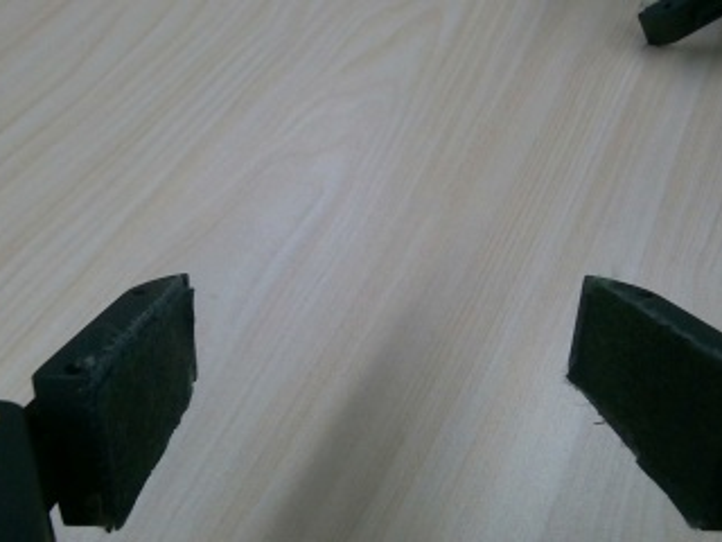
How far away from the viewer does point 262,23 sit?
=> Maybe 24.2 centimeters.
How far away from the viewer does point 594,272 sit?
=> Maybe 19.3 centimeters.
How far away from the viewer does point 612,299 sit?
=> Maybe 8.7 centimeters.
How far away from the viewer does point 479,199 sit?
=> Maybe 20.4 centimeters.
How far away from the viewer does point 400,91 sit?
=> Maybe 22.7 centimeters.
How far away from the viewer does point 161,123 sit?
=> Maybe 21.3 centimeters.
